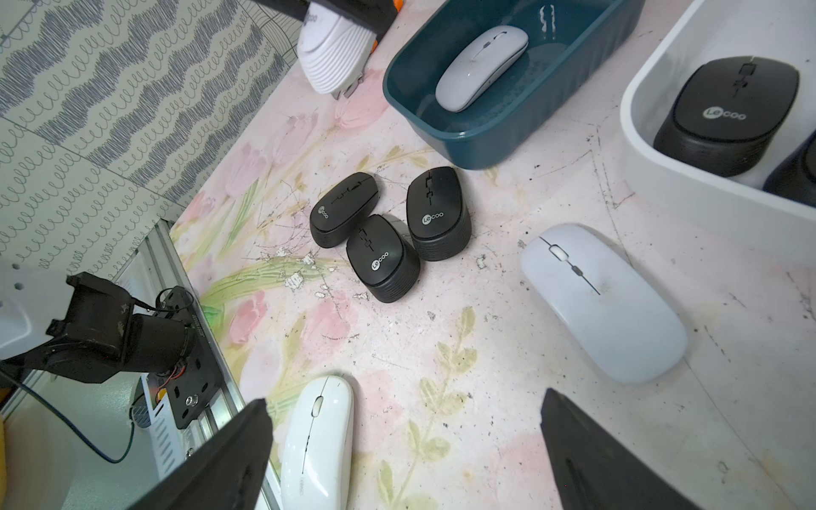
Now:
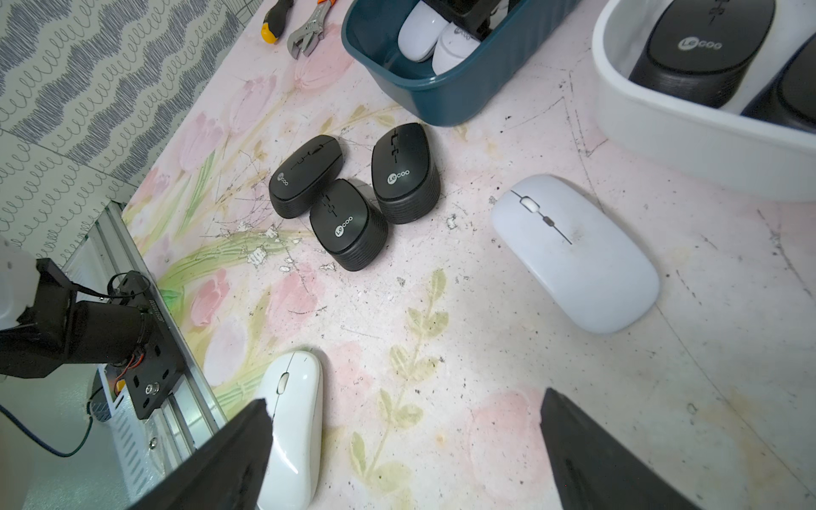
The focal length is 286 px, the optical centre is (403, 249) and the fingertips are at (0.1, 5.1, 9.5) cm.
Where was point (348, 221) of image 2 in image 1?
[384, 257]
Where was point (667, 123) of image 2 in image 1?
[690, 188]
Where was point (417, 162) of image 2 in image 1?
[450, 206]
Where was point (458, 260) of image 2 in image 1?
[487, 299]
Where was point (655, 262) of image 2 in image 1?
[683, 316]
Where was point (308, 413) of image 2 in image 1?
[340, 438]
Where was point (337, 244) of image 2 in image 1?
[373, 277]
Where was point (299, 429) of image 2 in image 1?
[331, 453]
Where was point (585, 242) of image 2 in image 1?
[612, 294]
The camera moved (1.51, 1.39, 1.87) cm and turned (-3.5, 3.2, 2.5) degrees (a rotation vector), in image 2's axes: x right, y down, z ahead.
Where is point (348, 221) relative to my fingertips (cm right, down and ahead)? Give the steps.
Same point in image 1: (384, 257)
Lens distortion: small
Without the rotation = (384, 257) rotated by (3.5, -3.2, -2.5) degrees = (368, 241)
Disparity in x = 368 - 348 = 20 px
Pixels from centre = 368 - 403 = -35 px
Depth = (focal length * move right - pixels from centre * move ahead) / disparity = (286 * 1.51 - (-35) * 1.87) / 20 = (431.86 - (-65.45)) / 20 = 497.31 / 20 = 24.9 cm
Right of the camera ≈ -4.8 cm
Down from the camera ≈ -2.2 cm
From the fingertips = (right, down, depth) - fingertips = (-4.8, -2.2, 24.9) - (0.1, 5.1, 9.5) = (-4.9, -7.3, 15.4) cm
Would closing now pinch that exact spot? no
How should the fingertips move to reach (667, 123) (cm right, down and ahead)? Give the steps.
Same point in image 1: (690, 188)
Lens distortion: small
Without the rotation = (690, 188) rotated by (3.5, -3.2, -2.5) degrees = (661, 161)
Disparity in y = 161 - 123 = 38 px
Pixels from centre = 161 - 249 = -88 px
Depth = (focal length * move down - pixels from centre * move ahead) / disparity = (286 * 1.39 - (-88) * 1.87) / 38 = (397.54 - (-164.56)) / 38 = 562.1 / 38 = 14.8 cm
Right of the camera ≈ 13.7 cm
Down from the camera ≈ -6.1 cm
From the fingertips = (right, down, depth) - fingertips = (13.7, -6.1, 14.8) - (0.1, 5.1, 9.5) = (13.6, -11.2, 5.3) cm
Would closing now pinch that exact spot? no
